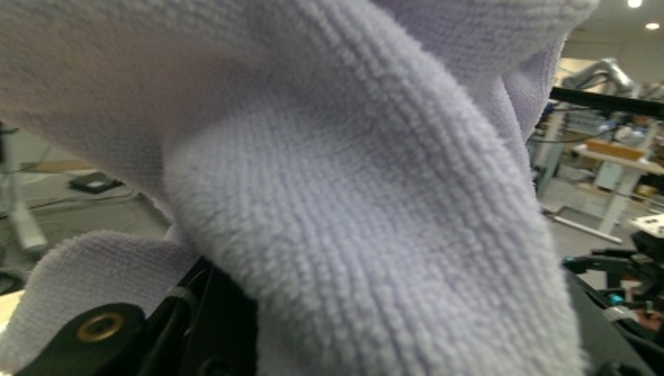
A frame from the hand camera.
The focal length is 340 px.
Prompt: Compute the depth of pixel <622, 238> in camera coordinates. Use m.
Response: 2.958 m

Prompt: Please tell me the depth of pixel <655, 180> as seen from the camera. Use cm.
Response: 357.1 cm

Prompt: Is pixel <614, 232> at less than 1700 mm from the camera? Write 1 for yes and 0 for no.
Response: 0

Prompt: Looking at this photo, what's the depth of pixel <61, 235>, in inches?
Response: 59.3 in

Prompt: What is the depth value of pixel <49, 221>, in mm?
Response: 1586 mm

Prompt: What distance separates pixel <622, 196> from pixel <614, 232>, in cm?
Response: 33.6 cm

